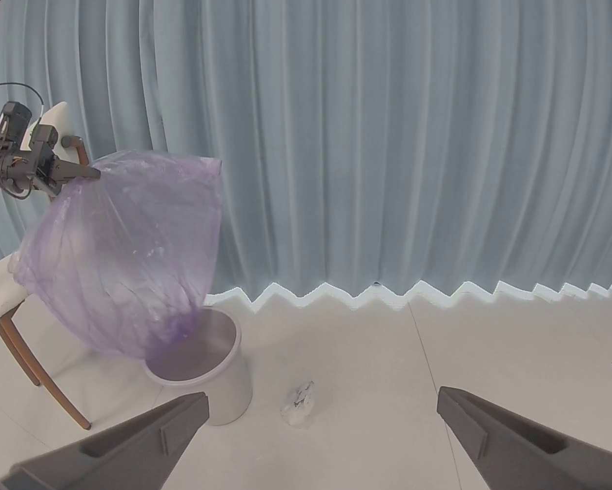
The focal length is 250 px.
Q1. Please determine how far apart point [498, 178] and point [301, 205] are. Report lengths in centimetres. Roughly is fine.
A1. 63 centimetres

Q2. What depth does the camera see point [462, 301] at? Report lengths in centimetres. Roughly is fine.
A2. 81 centimetres

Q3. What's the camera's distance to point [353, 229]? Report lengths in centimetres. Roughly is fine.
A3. 80 centimetres

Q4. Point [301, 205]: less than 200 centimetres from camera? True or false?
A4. true

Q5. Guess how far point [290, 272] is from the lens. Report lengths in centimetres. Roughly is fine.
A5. 94 centimetres

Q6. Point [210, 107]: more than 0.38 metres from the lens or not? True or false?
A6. true

